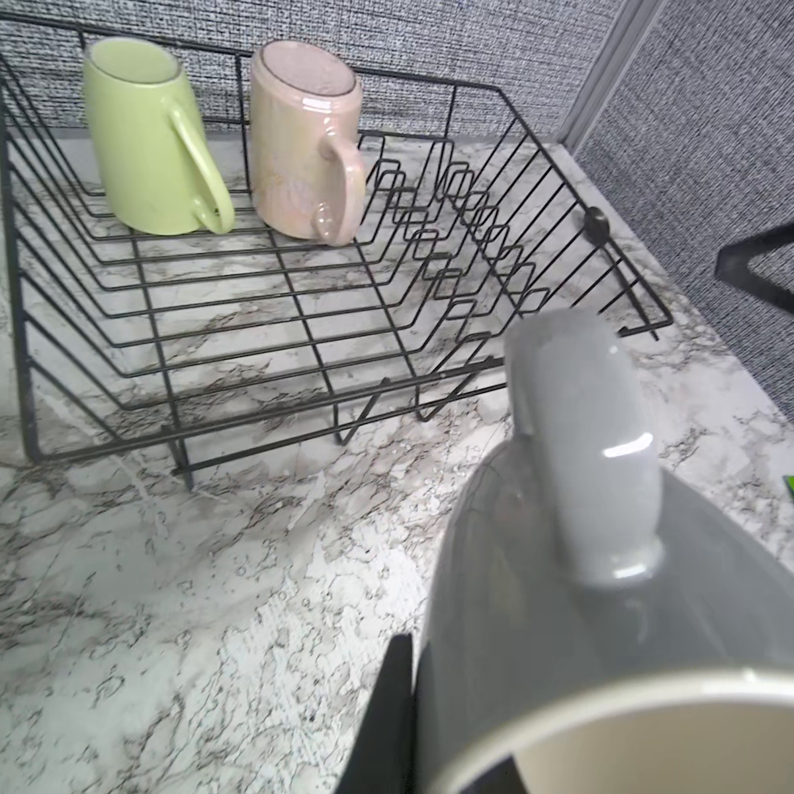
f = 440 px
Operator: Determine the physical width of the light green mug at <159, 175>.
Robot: 79 millimeters
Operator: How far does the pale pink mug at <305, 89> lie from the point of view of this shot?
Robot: 322 millimeters
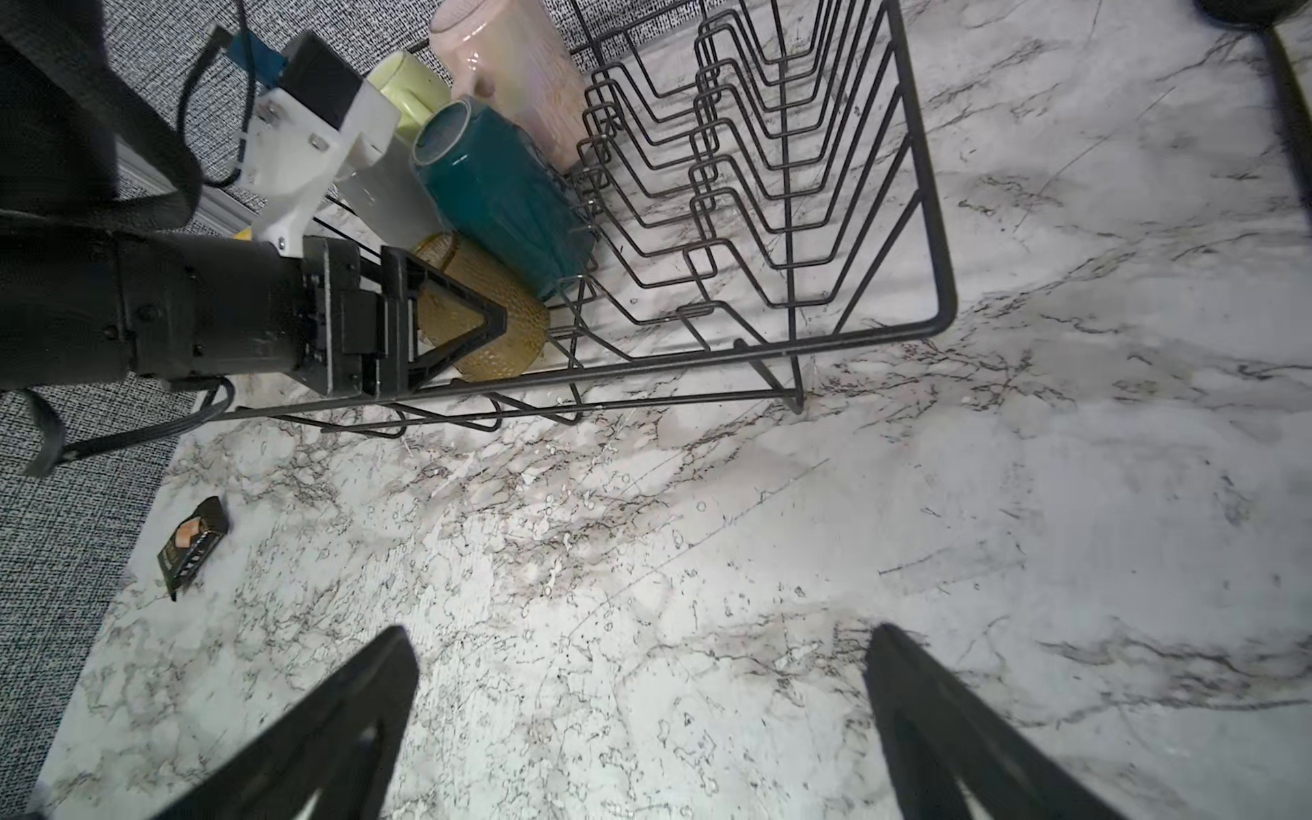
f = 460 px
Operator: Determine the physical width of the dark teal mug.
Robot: 68 millimeters
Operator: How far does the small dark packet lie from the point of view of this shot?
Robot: 471 millimeters
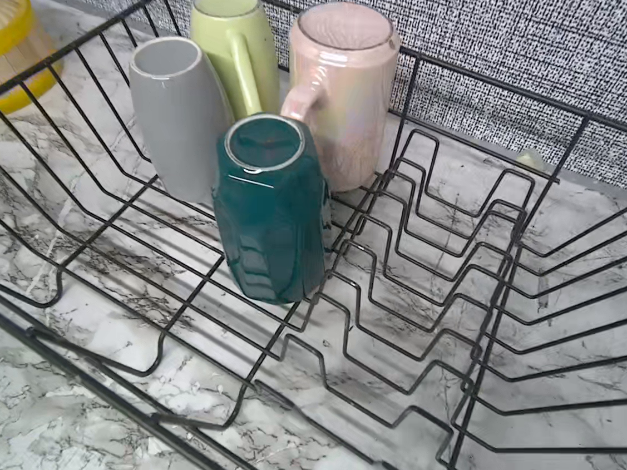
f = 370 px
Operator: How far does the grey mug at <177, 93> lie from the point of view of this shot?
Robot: 270 millimeters
